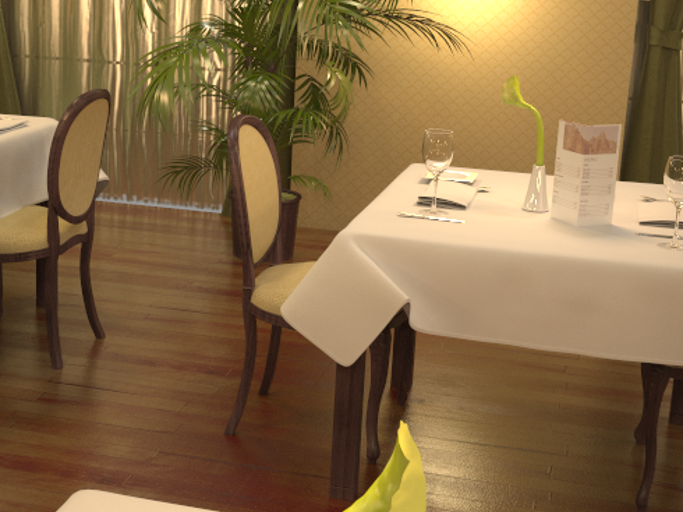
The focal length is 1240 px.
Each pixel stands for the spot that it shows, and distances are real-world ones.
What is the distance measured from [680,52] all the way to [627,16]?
14.3 inches

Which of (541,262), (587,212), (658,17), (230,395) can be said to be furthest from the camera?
(658,17)

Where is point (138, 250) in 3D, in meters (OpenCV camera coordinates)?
(-0.97, -0.03, 5.86)

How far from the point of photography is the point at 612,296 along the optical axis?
3.04 metres

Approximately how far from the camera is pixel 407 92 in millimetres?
6230

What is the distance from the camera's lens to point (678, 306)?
9.92 ft

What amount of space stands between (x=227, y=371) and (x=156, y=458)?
77 centimetres

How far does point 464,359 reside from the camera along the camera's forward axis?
459 centimetres

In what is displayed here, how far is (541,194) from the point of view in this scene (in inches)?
139

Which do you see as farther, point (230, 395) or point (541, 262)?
point (230, 395)

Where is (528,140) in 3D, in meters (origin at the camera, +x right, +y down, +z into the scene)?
(0.92, -0.57, 6.16)

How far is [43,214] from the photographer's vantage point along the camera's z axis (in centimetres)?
433

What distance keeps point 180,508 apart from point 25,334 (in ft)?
10.2

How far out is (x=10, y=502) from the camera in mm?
3243

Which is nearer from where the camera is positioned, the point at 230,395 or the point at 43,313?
the point at 230,395

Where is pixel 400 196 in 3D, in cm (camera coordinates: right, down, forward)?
(17, -18, 365)

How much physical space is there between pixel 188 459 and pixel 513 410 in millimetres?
1143

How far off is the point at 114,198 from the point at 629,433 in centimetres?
375

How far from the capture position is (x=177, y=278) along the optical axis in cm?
543

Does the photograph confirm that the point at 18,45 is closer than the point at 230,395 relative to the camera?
No

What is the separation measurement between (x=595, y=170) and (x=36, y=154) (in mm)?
2160

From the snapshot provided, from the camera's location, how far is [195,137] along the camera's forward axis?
6.71m

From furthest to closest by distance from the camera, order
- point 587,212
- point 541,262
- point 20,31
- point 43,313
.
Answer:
point 20,31, point 43,313, point 587,212, point 541,262
